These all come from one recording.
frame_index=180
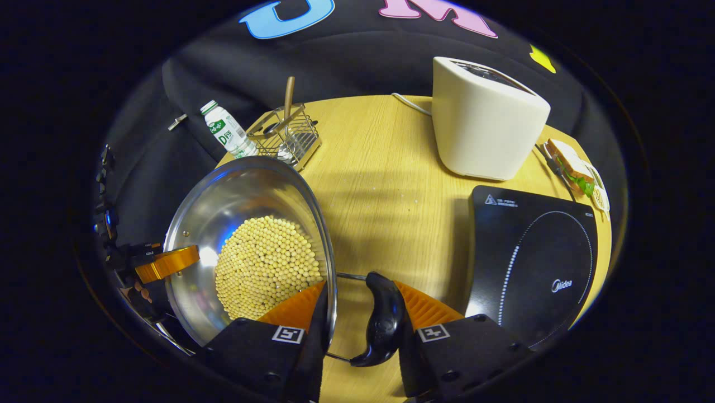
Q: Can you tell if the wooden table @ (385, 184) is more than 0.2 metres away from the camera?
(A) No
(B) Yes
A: B
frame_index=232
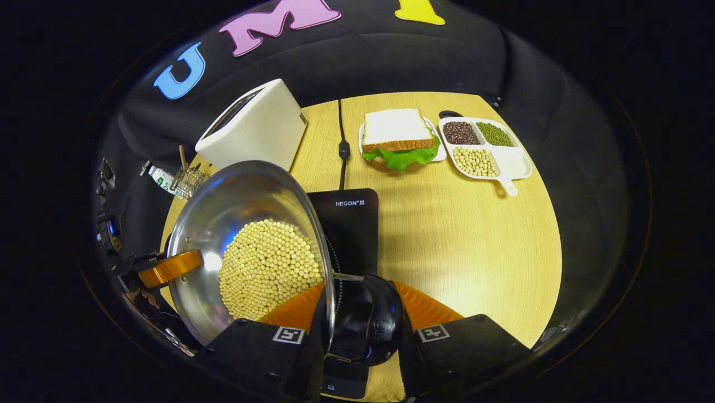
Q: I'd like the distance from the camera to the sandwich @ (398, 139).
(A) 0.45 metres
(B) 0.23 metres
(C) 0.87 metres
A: B
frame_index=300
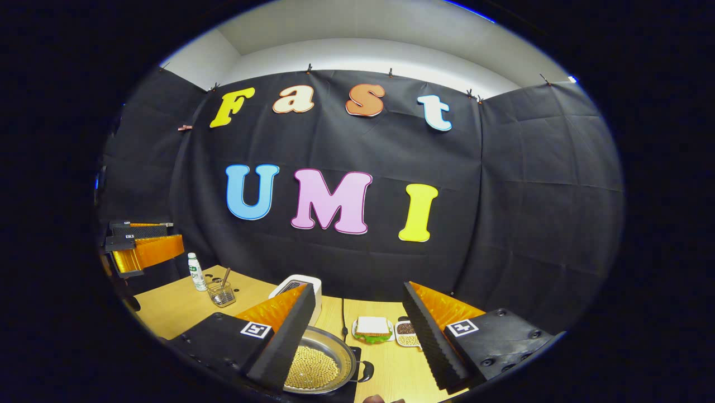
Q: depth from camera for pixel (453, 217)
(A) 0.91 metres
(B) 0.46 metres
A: A
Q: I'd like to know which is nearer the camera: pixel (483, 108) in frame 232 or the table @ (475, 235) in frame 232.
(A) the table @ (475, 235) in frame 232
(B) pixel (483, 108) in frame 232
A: A
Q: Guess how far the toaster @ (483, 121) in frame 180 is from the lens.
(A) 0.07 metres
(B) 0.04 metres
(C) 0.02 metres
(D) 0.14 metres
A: D
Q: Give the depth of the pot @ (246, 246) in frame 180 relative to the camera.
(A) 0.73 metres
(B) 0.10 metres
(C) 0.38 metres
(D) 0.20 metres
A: D
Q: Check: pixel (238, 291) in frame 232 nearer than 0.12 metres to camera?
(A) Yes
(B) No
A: B
